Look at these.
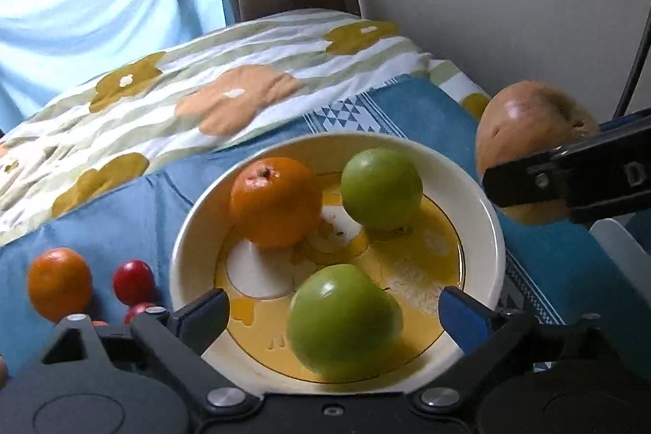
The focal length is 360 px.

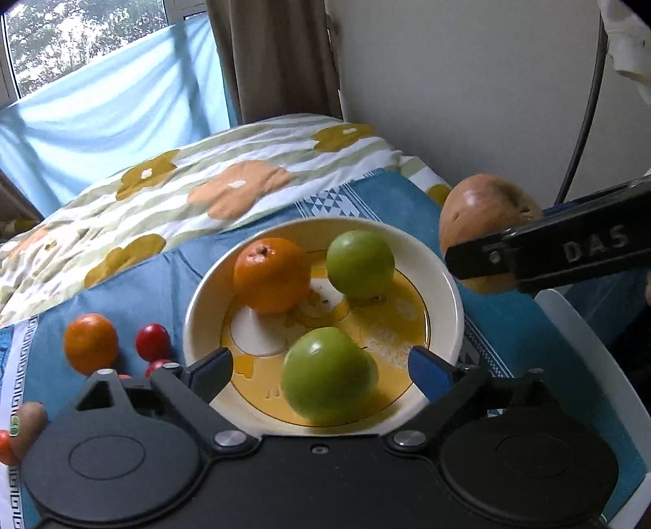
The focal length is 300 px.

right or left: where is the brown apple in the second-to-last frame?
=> right
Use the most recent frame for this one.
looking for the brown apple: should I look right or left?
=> right
